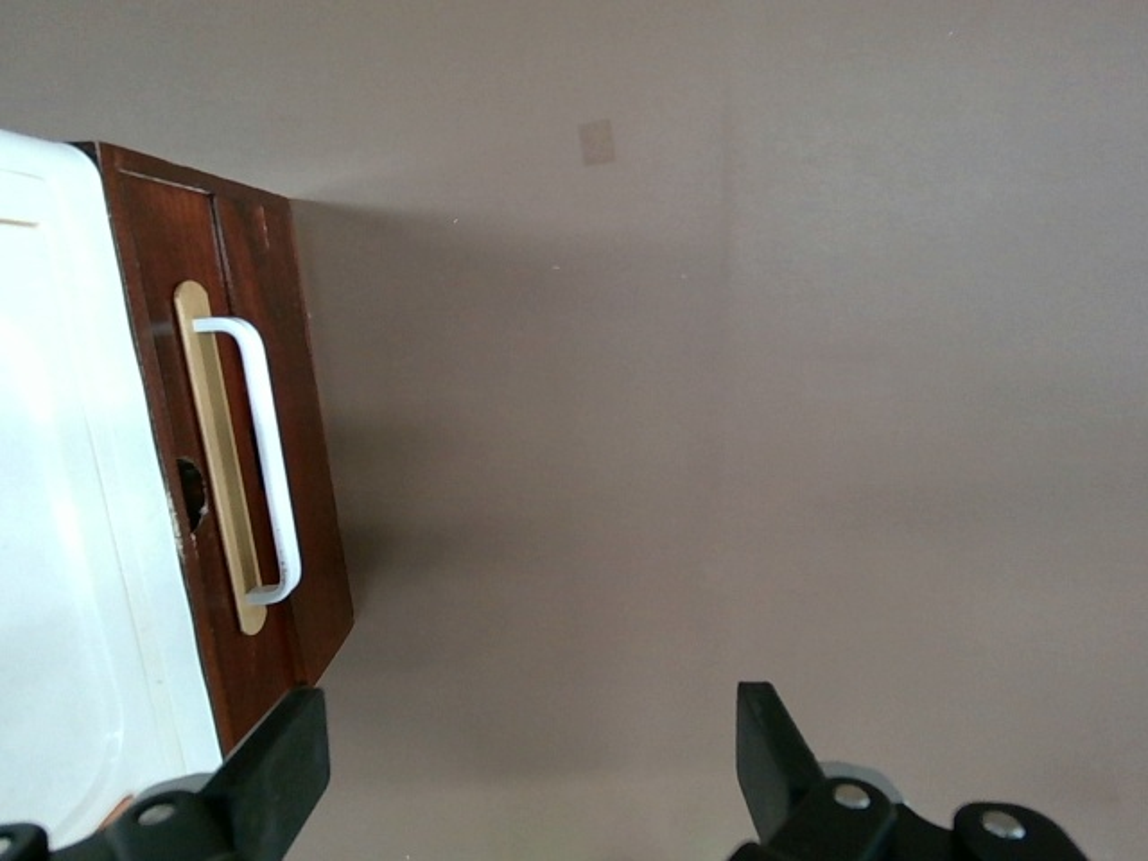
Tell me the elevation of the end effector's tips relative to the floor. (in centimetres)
approximately 39.0 centimeters
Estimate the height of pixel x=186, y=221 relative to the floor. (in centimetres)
approximately 14.0 centimeters
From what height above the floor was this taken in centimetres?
approximately 53.7 centimeters
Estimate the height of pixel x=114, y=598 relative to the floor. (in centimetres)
approximately 25.7 centimeters
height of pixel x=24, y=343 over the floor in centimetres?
approximately 26.7 centimeters
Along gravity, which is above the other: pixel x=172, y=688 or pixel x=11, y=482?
pixel x=11, y=482
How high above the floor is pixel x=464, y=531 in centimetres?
approximately 0.0 centimeters
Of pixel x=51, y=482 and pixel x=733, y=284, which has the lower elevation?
pixel x=733, y=284
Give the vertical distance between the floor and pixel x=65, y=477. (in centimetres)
approximately 26.6 centimeters
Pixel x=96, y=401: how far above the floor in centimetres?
approximately 23.9 centimeters
